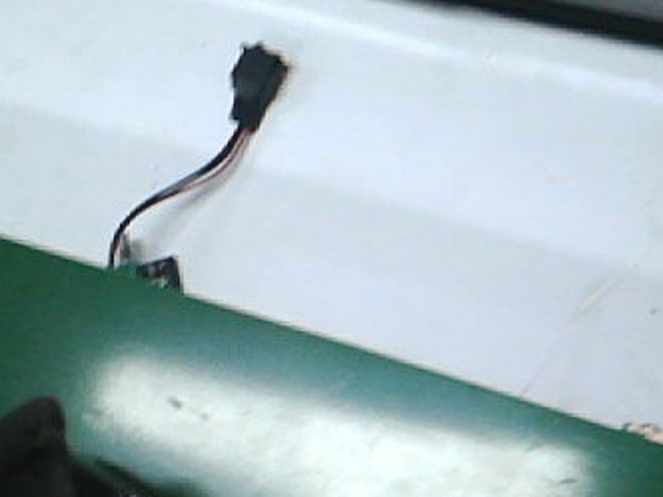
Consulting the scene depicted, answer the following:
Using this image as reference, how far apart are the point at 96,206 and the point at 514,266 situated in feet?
0.629

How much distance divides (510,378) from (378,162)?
111 mm

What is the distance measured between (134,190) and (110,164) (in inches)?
0.77

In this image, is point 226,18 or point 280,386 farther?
point 226,18

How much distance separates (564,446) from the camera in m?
0.313

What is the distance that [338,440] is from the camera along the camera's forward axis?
1.087 ft

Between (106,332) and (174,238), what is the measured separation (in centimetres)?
8.6

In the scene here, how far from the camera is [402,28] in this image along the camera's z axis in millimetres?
451

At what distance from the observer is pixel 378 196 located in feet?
1.399

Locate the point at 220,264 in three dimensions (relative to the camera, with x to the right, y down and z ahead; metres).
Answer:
(-0.048, 0.007, 0.432)

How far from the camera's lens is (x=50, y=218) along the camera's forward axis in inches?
18.06

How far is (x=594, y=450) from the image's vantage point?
0.310m

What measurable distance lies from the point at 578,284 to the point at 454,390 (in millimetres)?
95

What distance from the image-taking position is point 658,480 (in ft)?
0.996

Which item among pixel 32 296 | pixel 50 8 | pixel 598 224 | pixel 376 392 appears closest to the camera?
pixel 376 392

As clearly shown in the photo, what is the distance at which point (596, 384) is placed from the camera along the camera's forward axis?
0.380m

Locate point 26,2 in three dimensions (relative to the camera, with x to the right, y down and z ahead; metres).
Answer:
(-0.155, -0.125, 0.505)

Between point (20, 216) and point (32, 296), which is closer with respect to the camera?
point (32, 296)

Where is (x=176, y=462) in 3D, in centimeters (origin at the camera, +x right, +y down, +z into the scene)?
(-5.2, 7.2, 34.3)

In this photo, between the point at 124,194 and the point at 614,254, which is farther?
the point at 124,194

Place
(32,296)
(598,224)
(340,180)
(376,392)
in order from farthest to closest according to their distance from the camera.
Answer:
(340,180) > (598,224) > (32,296) > (376,392)

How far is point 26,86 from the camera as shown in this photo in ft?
1.599

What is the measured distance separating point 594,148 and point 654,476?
155 mm
